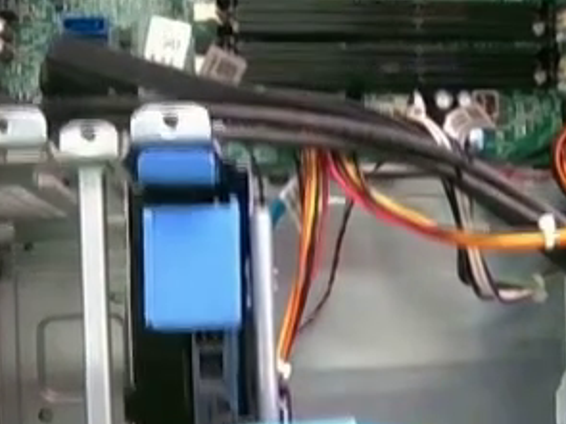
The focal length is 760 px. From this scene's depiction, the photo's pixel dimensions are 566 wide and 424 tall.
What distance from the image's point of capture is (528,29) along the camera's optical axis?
1.079ft

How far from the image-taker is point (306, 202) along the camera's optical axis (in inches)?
10.12

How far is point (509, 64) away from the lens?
0.327m

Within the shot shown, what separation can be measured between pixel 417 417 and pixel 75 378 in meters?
0.149

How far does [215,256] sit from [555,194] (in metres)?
0.205

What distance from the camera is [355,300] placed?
331 mm

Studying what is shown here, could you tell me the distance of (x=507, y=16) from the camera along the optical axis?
0.330m

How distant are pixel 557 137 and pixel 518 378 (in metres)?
0.110

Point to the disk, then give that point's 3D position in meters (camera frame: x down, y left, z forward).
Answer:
(190, 405), at (0.044, 0.021, 0.171)

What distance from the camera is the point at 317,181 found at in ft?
0.856

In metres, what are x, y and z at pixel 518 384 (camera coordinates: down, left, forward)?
(0.079, -0.108, 0.335)

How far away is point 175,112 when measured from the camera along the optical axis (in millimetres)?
174

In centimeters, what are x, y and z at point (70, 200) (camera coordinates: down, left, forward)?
(-0.3, 6.9, 25.1)

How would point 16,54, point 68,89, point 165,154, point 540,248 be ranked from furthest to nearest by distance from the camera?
point 16,54, point 68,89, point 540,248, point 165,154

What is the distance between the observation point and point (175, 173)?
0.555 ft

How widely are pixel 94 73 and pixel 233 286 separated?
112 millimetres

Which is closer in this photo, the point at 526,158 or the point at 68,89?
the point at 68,89
